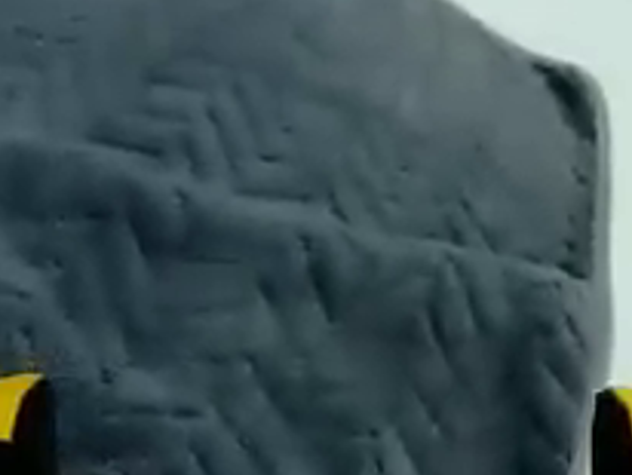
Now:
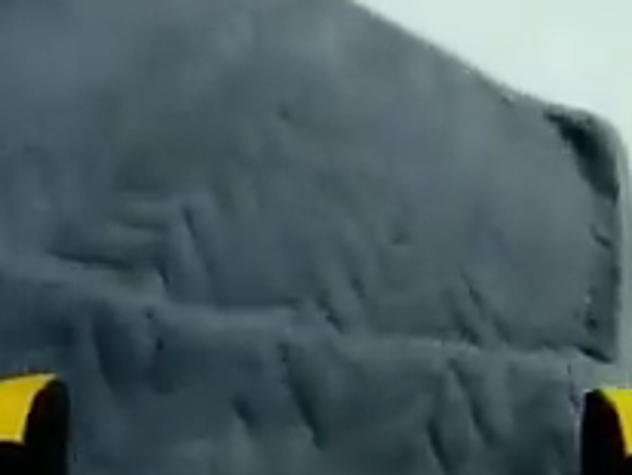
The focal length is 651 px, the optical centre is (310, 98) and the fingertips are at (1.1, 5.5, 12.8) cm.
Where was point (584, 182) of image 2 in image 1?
[566, 127]
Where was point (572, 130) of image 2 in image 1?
[557, 80]
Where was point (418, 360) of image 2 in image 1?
[420, 253]
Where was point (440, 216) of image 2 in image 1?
[435, 136]
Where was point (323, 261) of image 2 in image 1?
[332, 164]
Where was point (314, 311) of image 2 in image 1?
[325, 207]
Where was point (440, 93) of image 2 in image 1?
[437, 32]
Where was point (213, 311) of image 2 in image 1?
[237, 197]
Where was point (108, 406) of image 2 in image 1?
[143, 279]
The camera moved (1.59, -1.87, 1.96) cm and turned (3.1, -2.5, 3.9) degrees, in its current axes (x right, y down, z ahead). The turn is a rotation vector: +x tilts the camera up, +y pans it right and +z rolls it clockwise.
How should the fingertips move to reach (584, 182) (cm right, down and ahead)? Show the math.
In image 1: (566, 127)
Lens distortion: too large to triangulate
Estimated depth ~ 29.7 cm
Right of the camera ~ 13.4 cm
Down from the camera ~ 4.1 cm
Offset = (right, down, depth) - fingertips = (13.4, 4.1, 29.7) - (1.1, 5.5, 12.8) = (12.3, -1.4, 16.9) cm
Between the fingers? no
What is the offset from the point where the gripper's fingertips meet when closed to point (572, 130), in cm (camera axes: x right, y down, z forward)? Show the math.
In image 1: (557, 80)
Lens distortion: too large to triangulate
Estimated depth ~ 32.3 cm
Right of the camera ~ 13.8 cm
Down from the camera ~ 1.7 cm
Offset = (right, down, depth) - fingertips = (13.8, 1.7, 32.3) - (1.1, 5.5, 12.8) = (12.7, -3.8, 19.5) cm
Between the fingers? no
